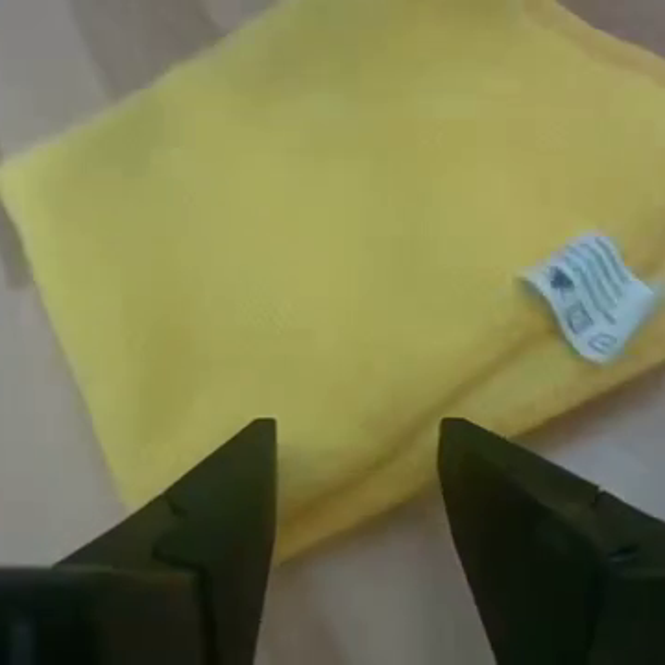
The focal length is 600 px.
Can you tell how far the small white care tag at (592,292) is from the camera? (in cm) Looks like 12.1 centimeters.
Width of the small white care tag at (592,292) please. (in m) 0.024 meters, roughly.
